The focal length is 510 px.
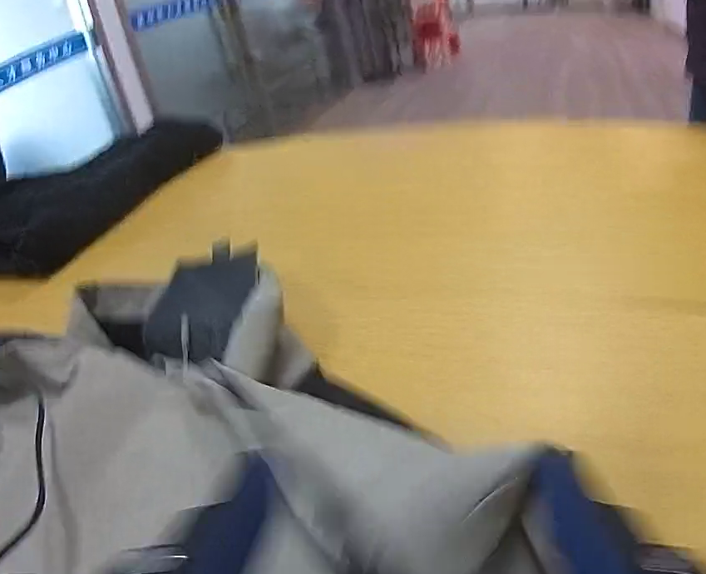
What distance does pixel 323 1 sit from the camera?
3920 millimetres

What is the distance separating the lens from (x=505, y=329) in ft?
1.04

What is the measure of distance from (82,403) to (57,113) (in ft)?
7.22

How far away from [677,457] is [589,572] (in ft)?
0.62

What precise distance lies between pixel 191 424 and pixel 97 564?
0.323 ft

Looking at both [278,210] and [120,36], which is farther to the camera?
[120,36]

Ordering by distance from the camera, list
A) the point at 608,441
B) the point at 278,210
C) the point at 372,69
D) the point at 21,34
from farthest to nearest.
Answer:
1. the point at 372,69
2. the point at 21,34
3. the point at 278,210
4. the point at 608,441

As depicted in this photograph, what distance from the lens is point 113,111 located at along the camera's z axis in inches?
87.07

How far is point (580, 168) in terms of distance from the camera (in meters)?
0.48

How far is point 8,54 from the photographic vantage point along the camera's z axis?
1675mm

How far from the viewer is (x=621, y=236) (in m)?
0.37

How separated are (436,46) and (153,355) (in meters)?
4.71

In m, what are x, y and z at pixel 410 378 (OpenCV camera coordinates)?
(0.034, 0.055, 0.302)

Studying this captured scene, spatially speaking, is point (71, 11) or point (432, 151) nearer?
point (432, 151)

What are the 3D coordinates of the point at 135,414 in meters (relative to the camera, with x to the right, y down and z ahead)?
(-0.138, 0.077, 0.295)

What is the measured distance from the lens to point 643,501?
0.19m

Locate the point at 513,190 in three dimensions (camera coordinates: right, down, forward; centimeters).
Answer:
(15.2, -9.4, 47.2)

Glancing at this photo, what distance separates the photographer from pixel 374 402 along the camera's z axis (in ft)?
0.94

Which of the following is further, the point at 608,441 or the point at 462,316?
the point at 462,316

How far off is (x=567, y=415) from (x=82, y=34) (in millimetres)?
2599

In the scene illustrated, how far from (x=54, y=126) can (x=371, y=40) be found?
3095 mm

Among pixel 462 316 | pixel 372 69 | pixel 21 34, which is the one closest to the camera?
pixel 462 316

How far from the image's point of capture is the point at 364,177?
1.890 ft
